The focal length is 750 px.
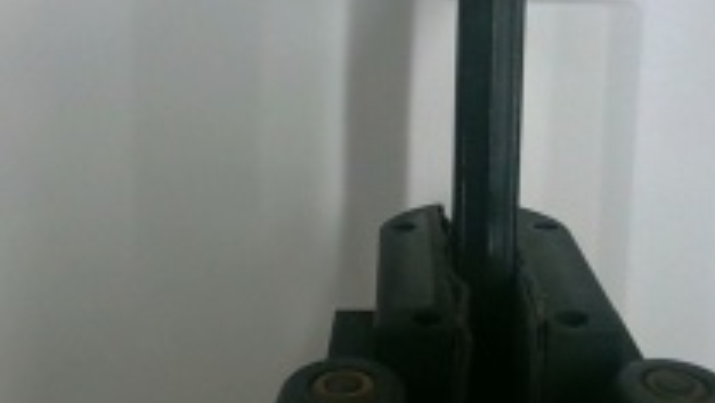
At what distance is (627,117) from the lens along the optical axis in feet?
0.616

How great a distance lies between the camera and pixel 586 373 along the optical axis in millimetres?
77

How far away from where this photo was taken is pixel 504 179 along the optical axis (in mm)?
89

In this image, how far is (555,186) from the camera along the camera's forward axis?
187 mm

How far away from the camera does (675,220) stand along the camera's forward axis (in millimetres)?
189

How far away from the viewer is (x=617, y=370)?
0.077 meters

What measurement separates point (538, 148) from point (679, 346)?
0.213 feet

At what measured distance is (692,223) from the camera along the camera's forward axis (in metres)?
0.189

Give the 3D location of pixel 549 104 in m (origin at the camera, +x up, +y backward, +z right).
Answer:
(0.024, -0.187, 0.048)

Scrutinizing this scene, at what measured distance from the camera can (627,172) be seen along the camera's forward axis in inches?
7.41

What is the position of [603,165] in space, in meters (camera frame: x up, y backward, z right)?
(0.009, -0.188, 0.063)

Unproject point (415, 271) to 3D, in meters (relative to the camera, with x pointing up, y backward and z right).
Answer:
(-0.009, -0.092, 0.007)

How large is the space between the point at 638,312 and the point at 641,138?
0.149ft

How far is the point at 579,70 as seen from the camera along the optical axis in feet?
0.614
